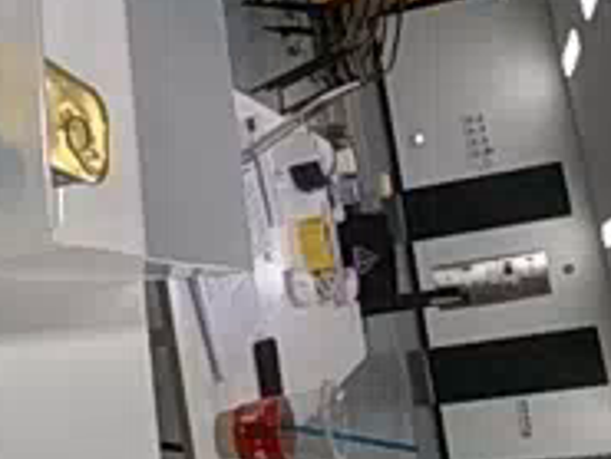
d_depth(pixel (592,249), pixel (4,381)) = 23.6 ft
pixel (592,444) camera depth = 24.9 ft
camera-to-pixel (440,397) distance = 26.0 ft
